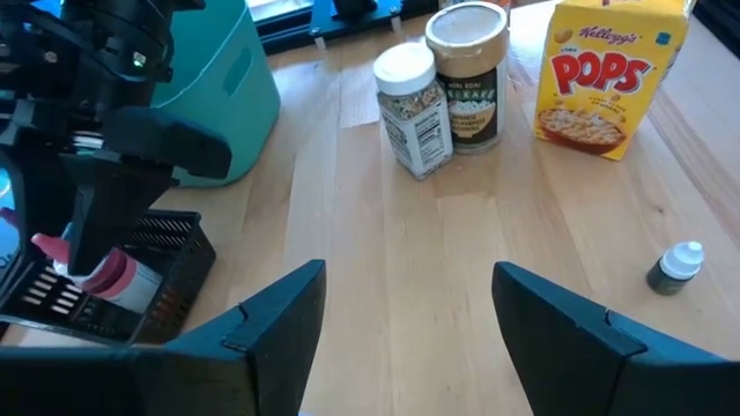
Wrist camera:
Looking at the front of a transparency of this image, is the bottle at pixel (676, 267) on the right or left of the white cap at pixel (405, 69)? Format: JSON
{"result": "right"}
Bucketing x into two bins where bin 0 is the left half, which does the part of the black bin at pixel (44, 304) fall in, column 0 or column 1? Format: JSON
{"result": "column 0"}
Would a leftward swipe starting at the white cap at pixel (405, 69), as seen by the camera, head toward the bottle at pixel (676, 267)? Format: JSON
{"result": "no"}
